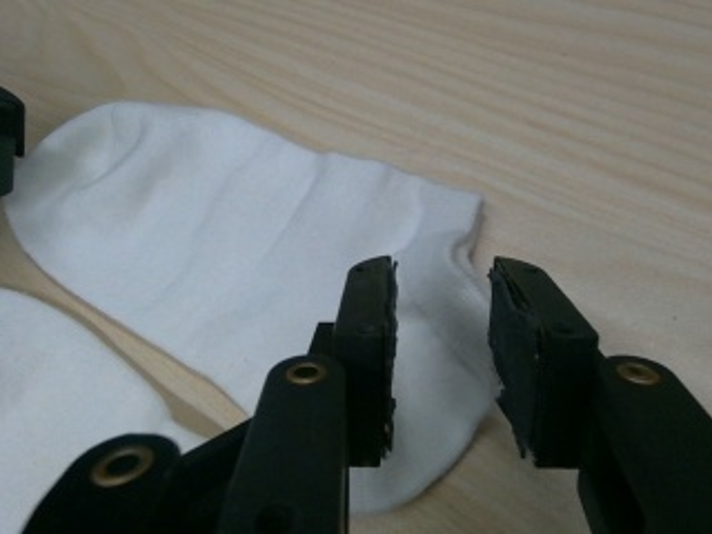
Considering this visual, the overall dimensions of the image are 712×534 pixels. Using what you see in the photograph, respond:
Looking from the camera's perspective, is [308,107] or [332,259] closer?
[332,259]

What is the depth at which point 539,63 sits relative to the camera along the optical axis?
16.9cm

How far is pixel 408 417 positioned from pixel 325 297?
0.04 metres

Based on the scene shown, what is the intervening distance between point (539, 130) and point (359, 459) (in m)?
0.13

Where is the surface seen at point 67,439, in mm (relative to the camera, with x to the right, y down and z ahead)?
(-81, 49, 144)

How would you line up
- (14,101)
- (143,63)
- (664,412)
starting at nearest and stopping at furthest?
1. (664,412)
2. (14,101)
3. (143,63)

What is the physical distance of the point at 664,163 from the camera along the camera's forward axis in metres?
0.14

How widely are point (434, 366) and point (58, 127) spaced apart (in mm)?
182

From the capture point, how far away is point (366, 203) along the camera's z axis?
157 mm

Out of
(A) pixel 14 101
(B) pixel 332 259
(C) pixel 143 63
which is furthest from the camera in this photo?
(C) pixel 143 63

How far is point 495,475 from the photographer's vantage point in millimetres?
114

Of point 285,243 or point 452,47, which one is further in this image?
point 452,47

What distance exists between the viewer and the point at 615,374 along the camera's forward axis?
6.6 centimetres

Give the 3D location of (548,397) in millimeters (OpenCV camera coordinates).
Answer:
(29, 20, 71)

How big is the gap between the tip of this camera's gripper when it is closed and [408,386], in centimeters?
2.9

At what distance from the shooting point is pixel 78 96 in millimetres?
214

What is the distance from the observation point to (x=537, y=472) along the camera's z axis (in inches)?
4.43

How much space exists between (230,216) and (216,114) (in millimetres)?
49

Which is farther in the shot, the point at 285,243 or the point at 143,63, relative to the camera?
the point at 143,63

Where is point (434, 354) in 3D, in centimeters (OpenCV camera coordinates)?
(1.9, 2.1, 11.4)

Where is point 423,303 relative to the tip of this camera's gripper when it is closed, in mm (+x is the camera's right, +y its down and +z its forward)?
(-2, 3, 10)

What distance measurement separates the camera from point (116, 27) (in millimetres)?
231

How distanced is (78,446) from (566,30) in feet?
0.69

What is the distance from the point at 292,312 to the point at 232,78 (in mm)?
108

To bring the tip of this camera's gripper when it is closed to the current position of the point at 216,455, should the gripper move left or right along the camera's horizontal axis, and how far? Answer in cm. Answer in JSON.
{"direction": "left", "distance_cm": 3.7}

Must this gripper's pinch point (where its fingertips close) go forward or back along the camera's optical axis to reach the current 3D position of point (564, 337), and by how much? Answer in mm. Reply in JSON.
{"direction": "back", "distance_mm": 43}

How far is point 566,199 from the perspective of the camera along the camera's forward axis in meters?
0.14
